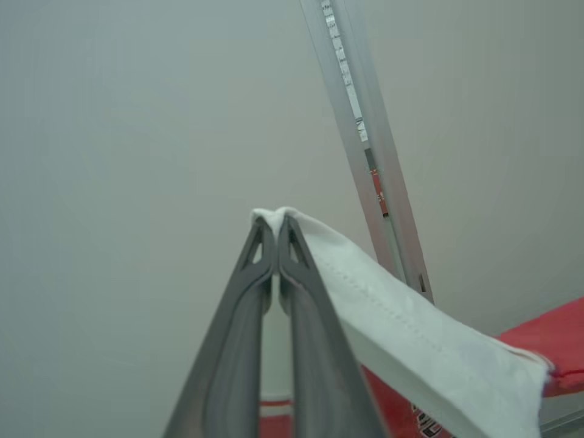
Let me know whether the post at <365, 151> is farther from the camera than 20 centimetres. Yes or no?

Yes

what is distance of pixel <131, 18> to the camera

Roughly 42.9 centimetres.

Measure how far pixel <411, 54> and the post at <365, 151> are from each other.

Around 16.8 centimetres, point to point.

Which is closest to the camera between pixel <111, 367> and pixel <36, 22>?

Closer: pixel <36, 22>

